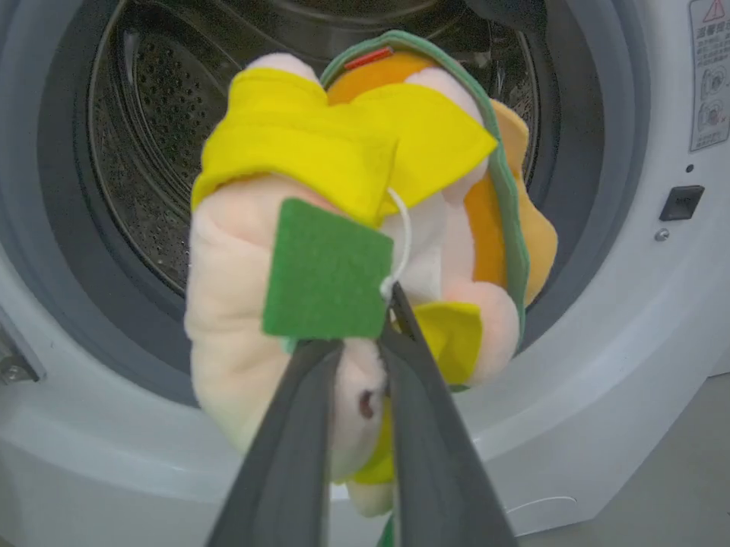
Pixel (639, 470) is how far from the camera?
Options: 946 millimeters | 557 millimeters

557 millimeters

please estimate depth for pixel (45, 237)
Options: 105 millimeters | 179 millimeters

179 millimeters

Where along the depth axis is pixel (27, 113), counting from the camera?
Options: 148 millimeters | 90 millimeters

148 millimeters

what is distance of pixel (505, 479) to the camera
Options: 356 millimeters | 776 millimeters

356 millimeters

